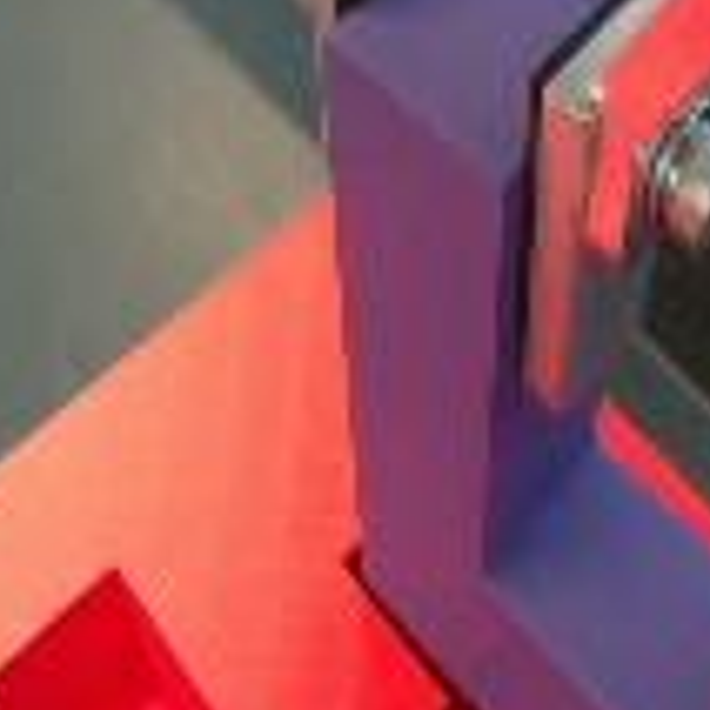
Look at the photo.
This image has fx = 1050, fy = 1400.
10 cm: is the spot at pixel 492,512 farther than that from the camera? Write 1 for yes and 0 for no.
1
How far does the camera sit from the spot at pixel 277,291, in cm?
roughly 24.6 cm
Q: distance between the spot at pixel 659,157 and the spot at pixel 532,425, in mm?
roughly 54 mm
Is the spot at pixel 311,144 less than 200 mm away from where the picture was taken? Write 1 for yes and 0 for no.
0
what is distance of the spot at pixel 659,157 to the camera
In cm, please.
roughly 11.4 cm
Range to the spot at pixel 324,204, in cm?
roughly 25.9 cm
